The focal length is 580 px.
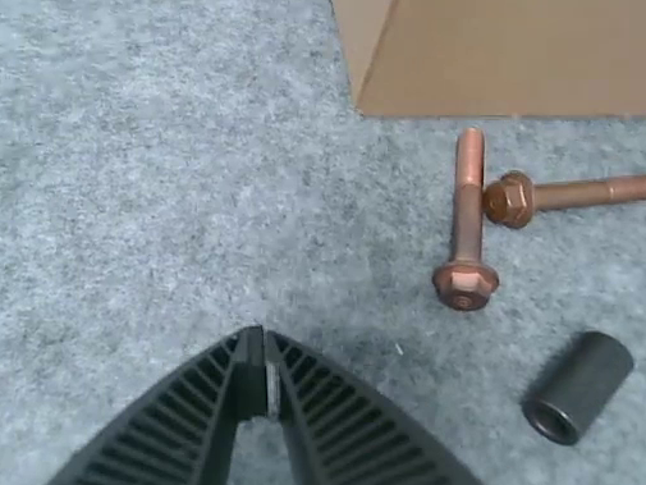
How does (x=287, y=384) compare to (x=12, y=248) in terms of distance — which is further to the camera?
(x=12, y=248)

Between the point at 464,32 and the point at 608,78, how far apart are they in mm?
72

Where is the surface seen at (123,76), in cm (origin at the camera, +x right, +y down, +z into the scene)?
(-7.5, -6.3, 21.6)

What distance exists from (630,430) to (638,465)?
0.035ft

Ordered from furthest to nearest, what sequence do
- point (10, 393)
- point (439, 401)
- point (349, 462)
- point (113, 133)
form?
point (113, 133) → point (439, 401) → point (10, 393) → point (349, 462)

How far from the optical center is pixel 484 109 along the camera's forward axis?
236 millimetres

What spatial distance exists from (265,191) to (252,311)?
45mm

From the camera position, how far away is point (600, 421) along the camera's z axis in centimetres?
19.1

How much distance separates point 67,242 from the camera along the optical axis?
183 mm

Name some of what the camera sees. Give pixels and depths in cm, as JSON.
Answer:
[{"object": "bolts", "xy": [464, 224], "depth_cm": 20.3}, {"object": "loose sleeve", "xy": [580, 387], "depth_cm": 17.6}]

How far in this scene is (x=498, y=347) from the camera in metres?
0.20

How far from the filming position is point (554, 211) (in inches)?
8.85

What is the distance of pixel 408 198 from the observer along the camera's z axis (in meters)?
0.21

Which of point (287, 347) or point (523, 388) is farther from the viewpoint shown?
point (523, 388)

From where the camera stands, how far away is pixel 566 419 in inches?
6.75

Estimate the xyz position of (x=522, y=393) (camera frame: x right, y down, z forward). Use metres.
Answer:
(0.064, 0.049, 0.190)

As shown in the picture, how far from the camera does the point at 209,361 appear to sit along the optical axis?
11.7cm

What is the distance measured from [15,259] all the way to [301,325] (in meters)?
0.09
